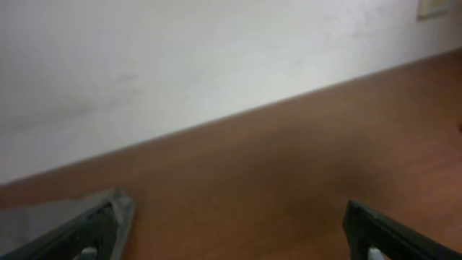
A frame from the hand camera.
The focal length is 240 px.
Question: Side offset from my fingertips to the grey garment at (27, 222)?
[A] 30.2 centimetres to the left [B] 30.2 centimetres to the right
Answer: [A] 30.2 centimetres to the left

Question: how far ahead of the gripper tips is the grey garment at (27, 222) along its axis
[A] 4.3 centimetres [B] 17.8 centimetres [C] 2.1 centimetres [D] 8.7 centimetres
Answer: [B] 17.8 centimetres

